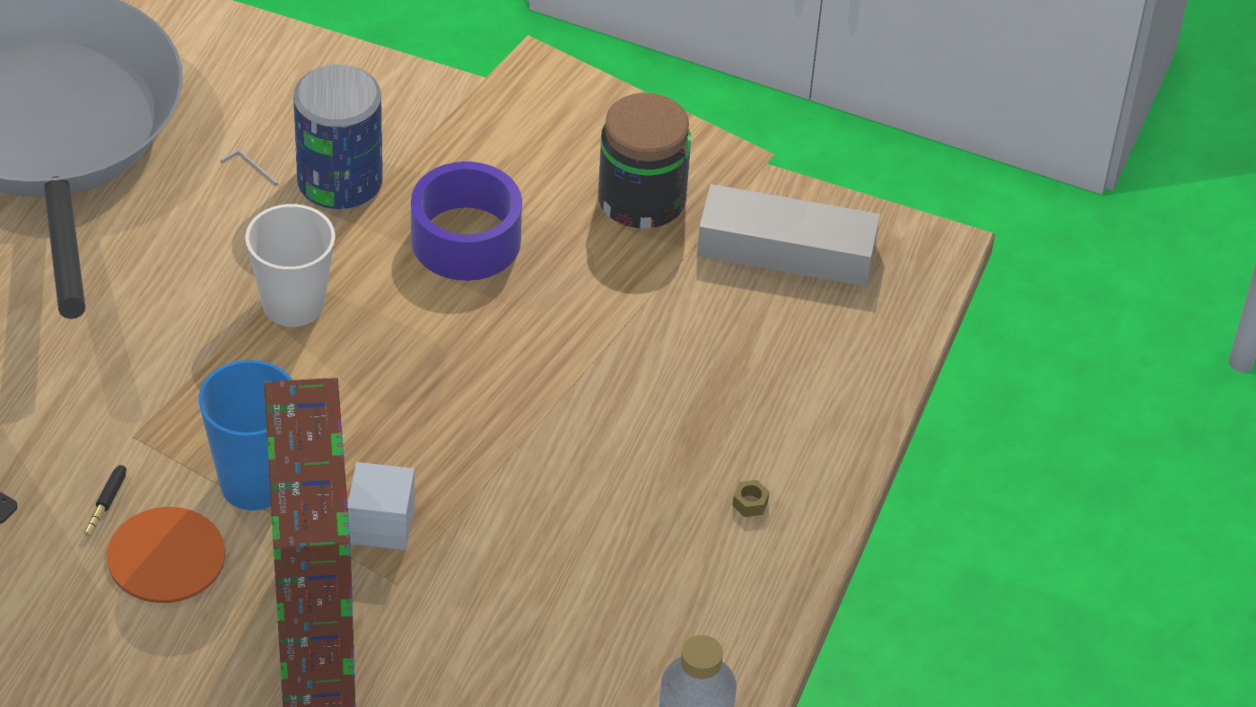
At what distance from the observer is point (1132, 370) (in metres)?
3.660

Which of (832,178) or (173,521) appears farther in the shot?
(832,178)

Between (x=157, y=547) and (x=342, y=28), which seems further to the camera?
(x=342, y=28)

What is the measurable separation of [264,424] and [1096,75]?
1.398 metres

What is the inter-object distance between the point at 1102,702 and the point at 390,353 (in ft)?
3.240

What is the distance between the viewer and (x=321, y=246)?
9.012 feet

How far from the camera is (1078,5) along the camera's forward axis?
364.4 centimetres

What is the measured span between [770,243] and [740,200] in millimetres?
51

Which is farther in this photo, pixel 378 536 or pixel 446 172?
pixel 446 172

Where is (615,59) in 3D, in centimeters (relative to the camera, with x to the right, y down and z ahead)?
(-1.4, -35.2, 394.7)

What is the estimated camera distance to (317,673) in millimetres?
2433

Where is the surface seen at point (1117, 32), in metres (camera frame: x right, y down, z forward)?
(0.541, -0.355, 3.649)

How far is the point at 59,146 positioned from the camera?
287.8cm

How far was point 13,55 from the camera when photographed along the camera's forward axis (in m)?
2.950

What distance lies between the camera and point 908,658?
3389 millimetres

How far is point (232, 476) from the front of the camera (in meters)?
2.594

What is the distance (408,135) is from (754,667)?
636mm
